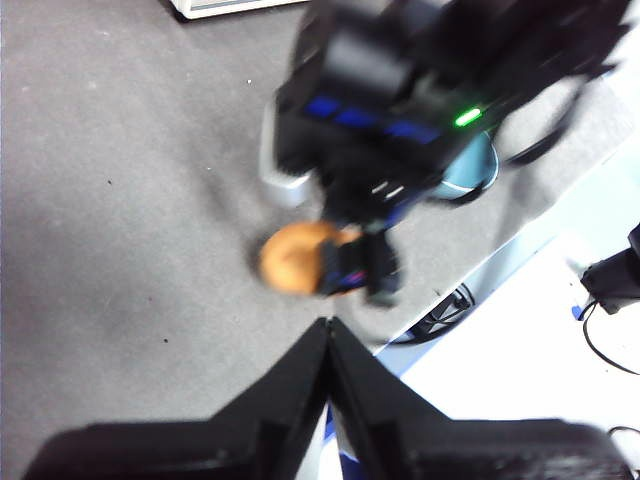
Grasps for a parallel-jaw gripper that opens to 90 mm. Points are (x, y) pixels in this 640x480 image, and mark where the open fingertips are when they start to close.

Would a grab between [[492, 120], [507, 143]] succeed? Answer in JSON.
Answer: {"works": false, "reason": "misses"}

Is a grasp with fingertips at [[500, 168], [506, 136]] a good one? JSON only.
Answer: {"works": false, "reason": "slips"}

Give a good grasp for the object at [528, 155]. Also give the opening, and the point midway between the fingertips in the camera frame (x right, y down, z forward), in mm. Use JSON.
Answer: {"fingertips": [[510, 151], [525, 175]], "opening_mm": 37, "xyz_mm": [243, -99, 582]}

